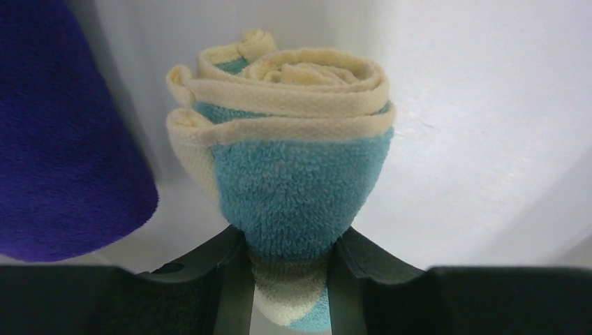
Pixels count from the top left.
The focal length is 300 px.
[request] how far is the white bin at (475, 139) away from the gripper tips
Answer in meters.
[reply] 0.090 meters
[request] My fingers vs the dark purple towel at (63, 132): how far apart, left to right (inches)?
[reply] 3.4 inches to the left
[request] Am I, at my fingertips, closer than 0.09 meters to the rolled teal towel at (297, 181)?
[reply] yep
